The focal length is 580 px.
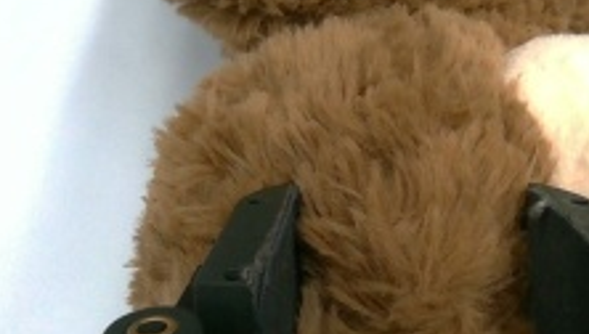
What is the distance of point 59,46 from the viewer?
0.812 feet

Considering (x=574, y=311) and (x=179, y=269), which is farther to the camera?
(x=179, y=269)

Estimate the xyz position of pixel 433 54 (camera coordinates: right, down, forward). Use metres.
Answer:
(0.025, -0.020, 0.100)

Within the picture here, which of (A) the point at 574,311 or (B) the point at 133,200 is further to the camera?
(B) the point at 133,200

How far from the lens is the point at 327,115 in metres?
0.097

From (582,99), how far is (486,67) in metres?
0.017

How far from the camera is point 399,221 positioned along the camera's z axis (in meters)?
0.088

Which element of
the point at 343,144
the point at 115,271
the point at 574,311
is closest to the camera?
the point at 574,311

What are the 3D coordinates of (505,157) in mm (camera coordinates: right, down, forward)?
(35, -2, 91)

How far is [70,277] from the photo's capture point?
0.210m

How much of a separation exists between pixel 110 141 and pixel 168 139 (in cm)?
12.6

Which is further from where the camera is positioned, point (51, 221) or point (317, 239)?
point (51, 221)

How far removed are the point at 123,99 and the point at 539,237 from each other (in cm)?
18.7

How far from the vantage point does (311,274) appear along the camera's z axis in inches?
3.58

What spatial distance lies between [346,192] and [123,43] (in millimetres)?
179

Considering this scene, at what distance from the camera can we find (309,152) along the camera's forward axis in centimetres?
9.6

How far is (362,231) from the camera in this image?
0.288 feet

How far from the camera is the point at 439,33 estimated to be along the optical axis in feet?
0.335

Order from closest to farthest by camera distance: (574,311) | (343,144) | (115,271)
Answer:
(574,311)
(343,144)
(115,271)

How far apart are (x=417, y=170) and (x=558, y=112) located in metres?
0.028

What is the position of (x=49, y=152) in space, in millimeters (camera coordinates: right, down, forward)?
(-92, -5, 230)

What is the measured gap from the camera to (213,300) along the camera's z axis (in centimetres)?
6.9

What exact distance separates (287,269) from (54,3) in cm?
21.4
